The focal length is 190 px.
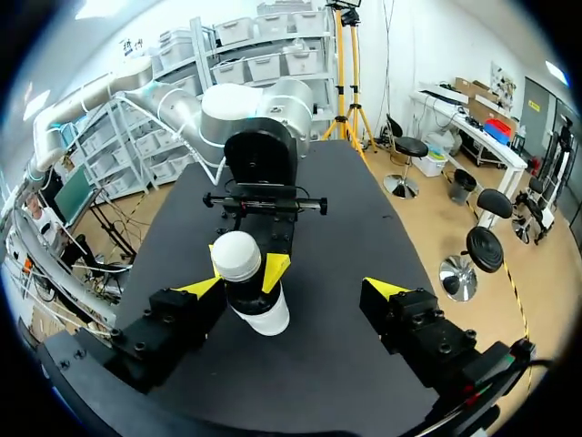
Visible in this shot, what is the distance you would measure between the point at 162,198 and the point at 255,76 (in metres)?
1.677

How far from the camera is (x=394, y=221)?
1.287ft

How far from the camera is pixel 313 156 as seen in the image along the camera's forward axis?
0.637 m

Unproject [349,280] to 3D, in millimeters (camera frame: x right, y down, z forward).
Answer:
(96, 116, 314)

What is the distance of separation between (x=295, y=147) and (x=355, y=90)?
188.2cm

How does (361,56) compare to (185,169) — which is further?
(361,56)

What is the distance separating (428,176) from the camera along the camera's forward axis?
1.722m

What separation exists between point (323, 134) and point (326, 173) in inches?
63.05

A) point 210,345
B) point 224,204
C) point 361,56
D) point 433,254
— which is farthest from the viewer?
point 361,56

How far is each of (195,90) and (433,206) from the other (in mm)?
2500

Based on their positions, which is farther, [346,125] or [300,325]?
[346,125]

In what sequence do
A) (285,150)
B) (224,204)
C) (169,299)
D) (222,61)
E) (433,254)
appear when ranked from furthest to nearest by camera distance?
(222,61) → (433,254) → (224,204) → (285,150) → (169,299)

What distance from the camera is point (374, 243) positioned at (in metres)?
0.361

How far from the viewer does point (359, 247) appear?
36.1 cm

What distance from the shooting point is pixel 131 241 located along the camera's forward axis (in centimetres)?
143.2

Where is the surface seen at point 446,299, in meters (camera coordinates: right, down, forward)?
(0.974, 0.550, 0.856)

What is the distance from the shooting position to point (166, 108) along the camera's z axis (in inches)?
12.68

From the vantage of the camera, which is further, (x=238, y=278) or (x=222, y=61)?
(x=222, y=61)

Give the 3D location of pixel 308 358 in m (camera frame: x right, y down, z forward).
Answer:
(0.020, 0.214, 0.227)

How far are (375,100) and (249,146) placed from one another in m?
2.412

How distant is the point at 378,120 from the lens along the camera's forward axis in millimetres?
2101

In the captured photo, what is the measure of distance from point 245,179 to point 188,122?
10.75 inches

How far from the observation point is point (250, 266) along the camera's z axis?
14.2cm
